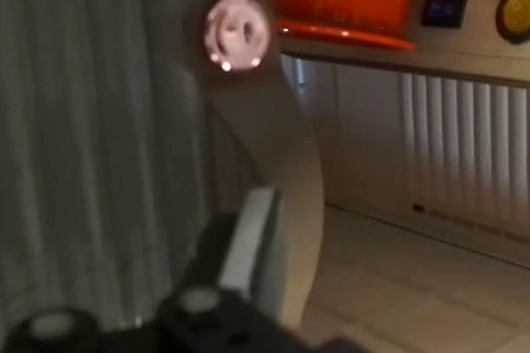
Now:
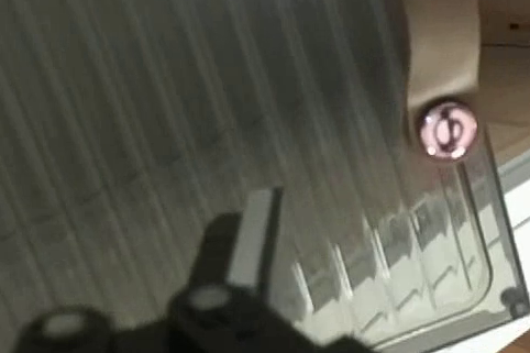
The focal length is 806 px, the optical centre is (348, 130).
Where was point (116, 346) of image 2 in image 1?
on the gripper
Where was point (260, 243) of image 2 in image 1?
on the gripper
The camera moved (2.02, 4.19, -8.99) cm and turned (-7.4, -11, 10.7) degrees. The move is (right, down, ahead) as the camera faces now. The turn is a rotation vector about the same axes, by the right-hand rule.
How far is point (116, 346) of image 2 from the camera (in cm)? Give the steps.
In image 1: it moves with the camera, so can't triangulate
Estimated depth ≈ 10.9 cm
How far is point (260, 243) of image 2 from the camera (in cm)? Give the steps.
In image 1: it moves with the camera, so can't triangulate
Estimated depth ≈ 13.5 cm
